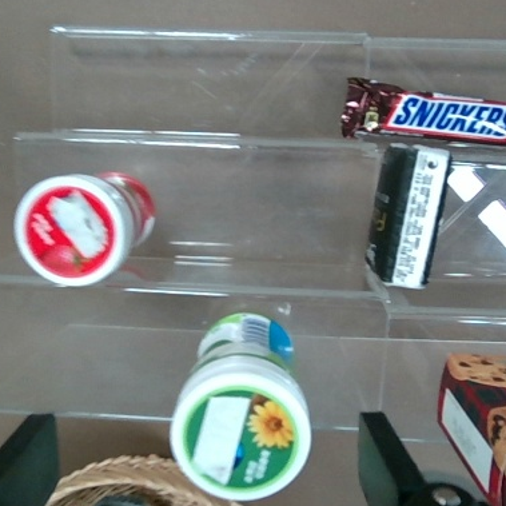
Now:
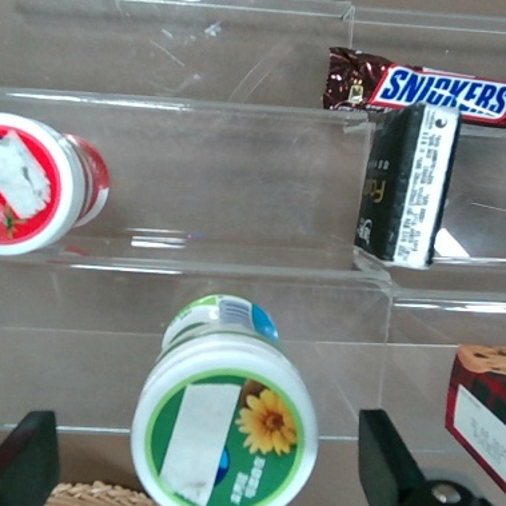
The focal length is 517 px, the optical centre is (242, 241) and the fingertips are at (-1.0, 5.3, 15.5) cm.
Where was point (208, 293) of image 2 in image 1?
[236, 310]
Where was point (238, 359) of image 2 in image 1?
[247, 379]
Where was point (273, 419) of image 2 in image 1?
[274, 423]
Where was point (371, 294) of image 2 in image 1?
[371, 311]
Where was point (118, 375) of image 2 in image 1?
[164, 376]
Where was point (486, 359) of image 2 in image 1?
[468, 368]
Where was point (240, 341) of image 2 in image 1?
[252, 362]
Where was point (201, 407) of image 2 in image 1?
[221, 413]
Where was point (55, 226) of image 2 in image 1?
[112, 263]
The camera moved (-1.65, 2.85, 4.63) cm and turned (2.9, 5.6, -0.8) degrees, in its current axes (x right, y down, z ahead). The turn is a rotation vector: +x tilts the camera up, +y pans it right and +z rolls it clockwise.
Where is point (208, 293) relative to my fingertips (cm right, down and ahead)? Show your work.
In image 1: (236, 310)
Lens distortion: small
With the camera's turn undone = (236, 310) rotated by (-2.9, -5.6, 0.8) degrees = (184, 337)
Parallax in y = 337 - 293 = 44 px
Pixels from centre = 337 - 241 = 96 px
Depth = (focal length * move down - pixels from centre * move ahead) / parallax = (517 * 2.85 - 96 * 4.63) / 44 = (1473.45 - 444.48) / 44 = 1028.97 / 44 = 23.4 cm
Right of the camera = (x - centre x) * depth / focal length = (208 - 242) * 23.4 / 517 = -1.5 cm
Down from the camera = (y - centre y) * depth / focal length = (293 - 241) * 23.4 / 517 = 2.4 cm
Offset = (right, down, depth) - fingertips = (-1.5, 2.4, 23.4) - (-1.0, 5.3, 15.5) = (-0.5, -2.9, 7.9) cm
Between the fingers? no
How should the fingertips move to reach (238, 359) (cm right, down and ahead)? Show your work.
In image 1: (247, 379)
Lens distortion: small
With the camera's turn undone = (247, 379) rotated by (-2.9, -5.6, 0.8) degrees = (194, 408)
Parallax in y = 408 - 359 = 49 px
Pixels from centre = 408 - 241 = 167 px
Depth = (focal length * move down - pixels from centre * move ahead) / parallax = (517 * 2.85 - 167 * 4.63) / 49 = (1473.45 - 773.21) / 49 = 700.24 / 49 = 14.3 cm
Right of the camera = (x - centre x) * depth / focal length = (238 - 242) * 14.3 / 517 = -0.1 cm
Down from the camera = (y - centre y) * depth / focal length = (359 - 241) * 14.3 / 517 = 3.3 cm
Offset = (right, down, depth) - fingertips = (-0.1, 3.3, 14.3) - (-1.0, 5.3, 15.5) = (0.9, -2.0, -1.2) cm
Between the fingers? no
